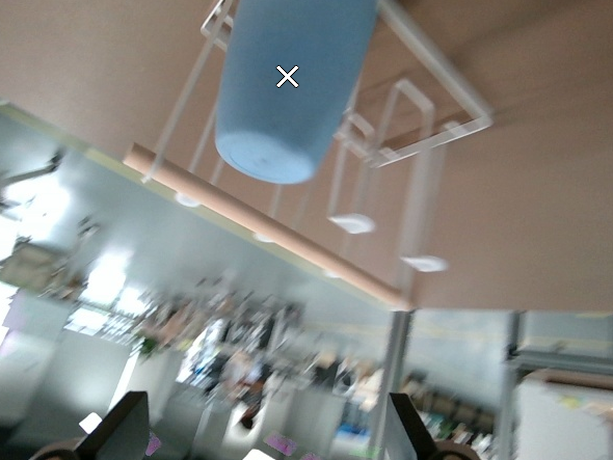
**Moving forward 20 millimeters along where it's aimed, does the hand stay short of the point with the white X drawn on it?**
yes

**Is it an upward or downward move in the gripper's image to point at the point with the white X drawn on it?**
up

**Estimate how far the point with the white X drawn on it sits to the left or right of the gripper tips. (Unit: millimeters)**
6 millimeters right

